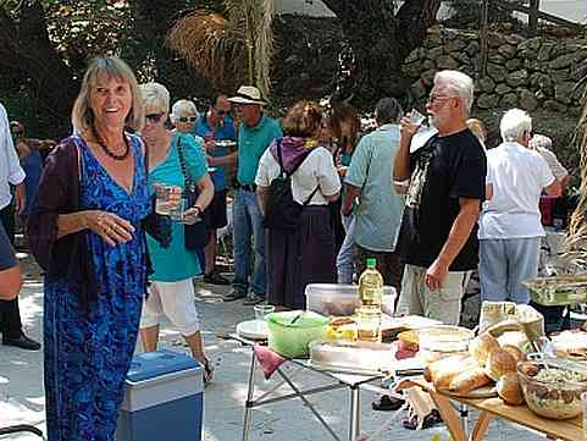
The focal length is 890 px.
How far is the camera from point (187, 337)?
430 centimetres

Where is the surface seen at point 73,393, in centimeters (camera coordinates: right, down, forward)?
(-74, 59, 308)

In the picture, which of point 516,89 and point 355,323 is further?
point 516,89

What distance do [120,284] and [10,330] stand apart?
246 cm

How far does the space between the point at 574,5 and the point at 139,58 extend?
266 inches

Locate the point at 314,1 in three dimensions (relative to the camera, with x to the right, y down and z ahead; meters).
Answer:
(0.34, -3.58, 14.60)

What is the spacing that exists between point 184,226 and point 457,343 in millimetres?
1819

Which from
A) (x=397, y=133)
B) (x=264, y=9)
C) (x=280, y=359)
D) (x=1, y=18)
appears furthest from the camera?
(x=1, y=18)

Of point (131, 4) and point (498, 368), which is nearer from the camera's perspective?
point (498, 368)

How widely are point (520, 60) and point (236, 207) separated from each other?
6136 mm

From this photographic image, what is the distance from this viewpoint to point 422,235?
3.78m

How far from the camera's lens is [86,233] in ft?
9.90

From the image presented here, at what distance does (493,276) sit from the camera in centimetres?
504

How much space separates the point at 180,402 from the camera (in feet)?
11.0

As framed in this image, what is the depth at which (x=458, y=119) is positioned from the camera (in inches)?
144

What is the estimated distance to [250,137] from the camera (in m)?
6.23

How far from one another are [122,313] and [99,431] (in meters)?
0.41

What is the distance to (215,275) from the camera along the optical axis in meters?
7.28

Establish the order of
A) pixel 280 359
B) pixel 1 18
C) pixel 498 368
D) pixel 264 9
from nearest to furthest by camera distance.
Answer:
1. pixel 498 368
2. pixel 280 359
3. pixel 264 9
4. pixel 1 18

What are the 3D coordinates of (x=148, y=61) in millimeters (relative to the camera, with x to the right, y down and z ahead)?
(-1888, -2071, 11788)

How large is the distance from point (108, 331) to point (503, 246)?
264 cm

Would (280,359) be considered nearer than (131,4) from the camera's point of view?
Yes

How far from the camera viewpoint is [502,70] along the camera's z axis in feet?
37.3
